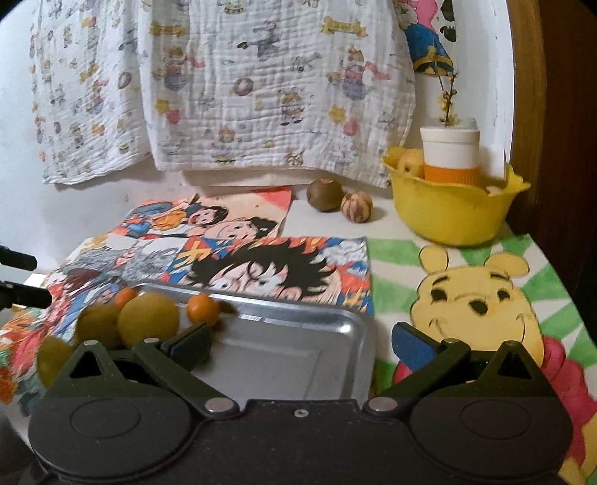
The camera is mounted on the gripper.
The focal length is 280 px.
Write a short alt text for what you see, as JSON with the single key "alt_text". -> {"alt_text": "A robot gripper in front of a metal tray of fruit on a surface covered with cartoon pictures, with a yellow bowl behind."}
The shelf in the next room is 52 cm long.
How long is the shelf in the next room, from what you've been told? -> 52 cm
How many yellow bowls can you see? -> I can see one yellow bowl.
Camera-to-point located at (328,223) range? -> The point located at (328,223) sits about 434 mm away.
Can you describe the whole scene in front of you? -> A metal tray with round fruit on its left side sits on a surface covered in colourful cartoon pictures, with my dark gripper in the foreground. Behind it are two round brownish objects and a yellow bowl holding a white-and-orange container. A pale cloth printed with small cartoon figures hangs against the white wall at the back.
